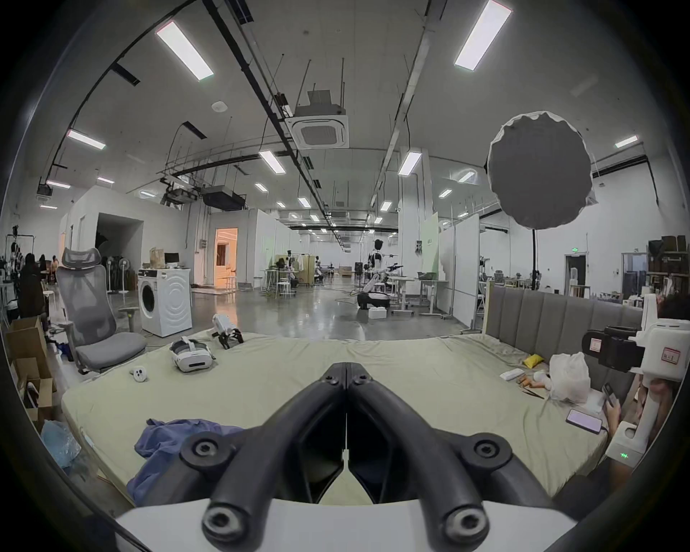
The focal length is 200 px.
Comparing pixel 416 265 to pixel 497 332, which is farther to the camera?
pixel 416 265

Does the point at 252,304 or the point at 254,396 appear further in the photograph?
the point at 252,304

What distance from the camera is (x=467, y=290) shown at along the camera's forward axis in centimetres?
289.1

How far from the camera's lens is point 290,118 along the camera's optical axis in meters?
2.574

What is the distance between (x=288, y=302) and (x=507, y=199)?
16.385ft

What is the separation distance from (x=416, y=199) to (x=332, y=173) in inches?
143.64

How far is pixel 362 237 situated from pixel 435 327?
512.5cm

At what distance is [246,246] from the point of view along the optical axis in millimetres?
6802

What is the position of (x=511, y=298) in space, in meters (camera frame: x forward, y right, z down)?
(0.968, 1.007, 0.134)

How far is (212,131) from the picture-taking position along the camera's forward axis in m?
4.450

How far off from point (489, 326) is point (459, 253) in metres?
2.493

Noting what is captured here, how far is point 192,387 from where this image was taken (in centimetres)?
53.8

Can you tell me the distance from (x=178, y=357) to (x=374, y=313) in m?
3.326

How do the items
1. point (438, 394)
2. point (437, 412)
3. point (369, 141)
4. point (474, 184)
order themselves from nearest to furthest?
point (437, 412) < point (438, 394) < point (369, 141) < point (474, 184)

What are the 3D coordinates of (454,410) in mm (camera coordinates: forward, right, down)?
(511, 358, 439)

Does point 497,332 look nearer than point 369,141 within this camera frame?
Yes

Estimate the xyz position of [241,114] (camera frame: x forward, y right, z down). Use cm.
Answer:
(400.1, -289.3, -452.1)

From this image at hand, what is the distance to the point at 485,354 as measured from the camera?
87.7cm

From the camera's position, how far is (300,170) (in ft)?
16.762

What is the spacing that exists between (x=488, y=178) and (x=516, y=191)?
0.704ft

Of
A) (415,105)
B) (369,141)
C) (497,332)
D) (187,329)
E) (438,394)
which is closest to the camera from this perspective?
(438,394)

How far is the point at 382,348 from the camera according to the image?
1.089 m

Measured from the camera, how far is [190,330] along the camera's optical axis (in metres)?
2.248
